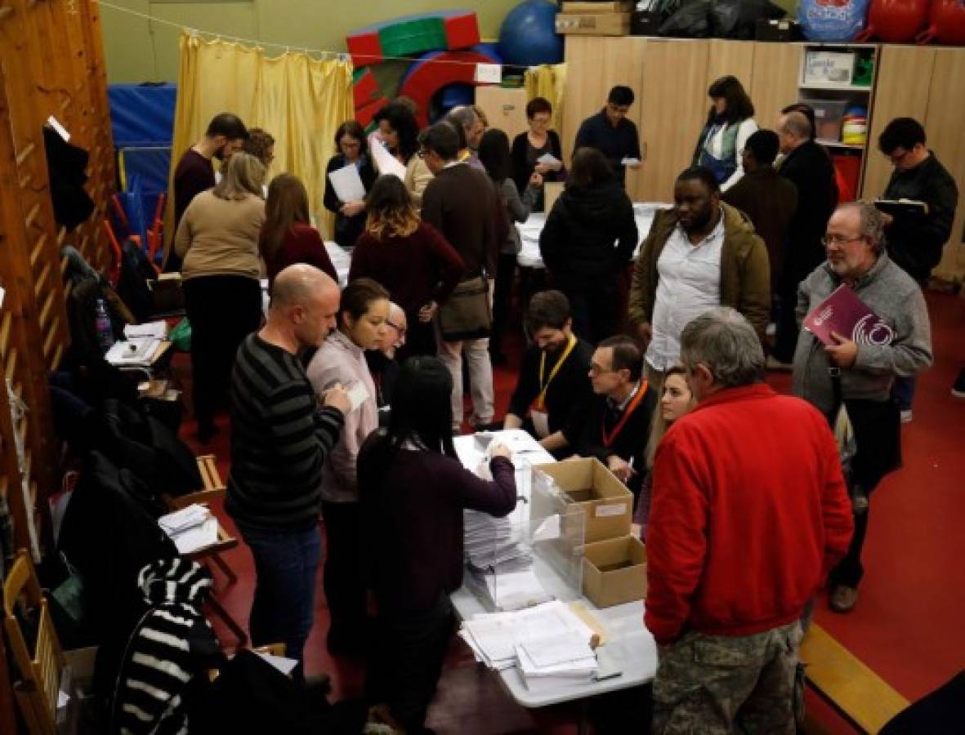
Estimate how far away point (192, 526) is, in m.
3.898
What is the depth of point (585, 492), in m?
3.240
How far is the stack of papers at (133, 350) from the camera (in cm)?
535.5
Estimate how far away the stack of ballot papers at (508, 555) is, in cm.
310.7
